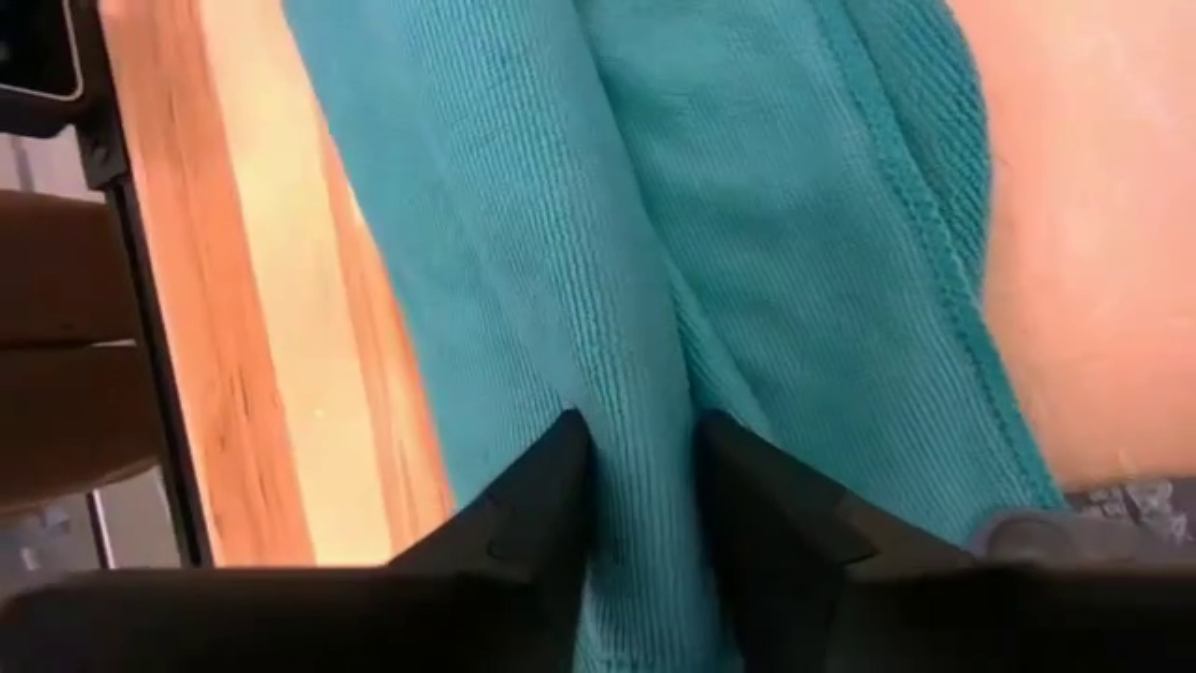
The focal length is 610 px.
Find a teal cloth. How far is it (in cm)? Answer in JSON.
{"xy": [669, 178], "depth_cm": 11.4}
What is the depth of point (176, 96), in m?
0.190
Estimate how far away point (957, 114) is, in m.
0.096
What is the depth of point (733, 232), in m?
0.110
